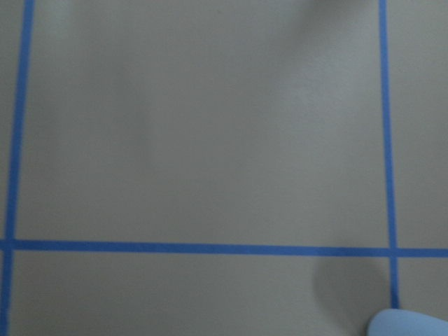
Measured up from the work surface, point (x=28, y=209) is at 0.0cm.
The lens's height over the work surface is 34.4cm.
